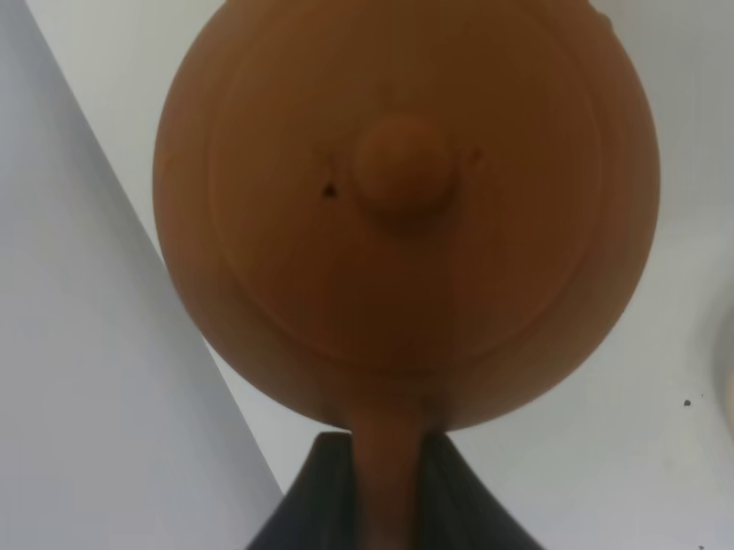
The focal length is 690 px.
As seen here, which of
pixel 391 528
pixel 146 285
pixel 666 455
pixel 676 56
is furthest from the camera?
pixel 146 285

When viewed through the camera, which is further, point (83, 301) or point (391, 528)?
point (83, 301)

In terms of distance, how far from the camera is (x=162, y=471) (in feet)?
1.049

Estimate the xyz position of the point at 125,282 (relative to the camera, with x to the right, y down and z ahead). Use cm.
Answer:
(-10.3, 0.1, 29.1)

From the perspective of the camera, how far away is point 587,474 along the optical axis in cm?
23.6

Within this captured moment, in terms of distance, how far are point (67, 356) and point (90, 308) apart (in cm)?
2.7

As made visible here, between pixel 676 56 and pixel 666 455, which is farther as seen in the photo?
pixel 666 455

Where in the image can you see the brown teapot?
(408,206)

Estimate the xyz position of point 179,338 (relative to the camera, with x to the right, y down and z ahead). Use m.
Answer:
(-0.082, 0.025, 0.295)

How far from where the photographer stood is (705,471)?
8.53 inches

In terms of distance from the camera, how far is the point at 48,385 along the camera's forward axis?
31.2cm

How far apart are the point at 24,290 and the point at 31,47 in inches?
3.96

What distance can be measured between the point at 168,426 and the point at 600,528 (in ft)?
0.609

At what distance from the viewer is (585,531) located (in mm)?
248

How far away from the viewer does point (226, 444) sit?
1.032 feet

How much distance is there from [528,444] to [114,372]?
0.596 feet

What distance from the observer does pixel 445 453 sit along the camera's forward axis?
0.108 m

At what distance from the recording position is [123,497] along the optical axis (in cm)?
32.7
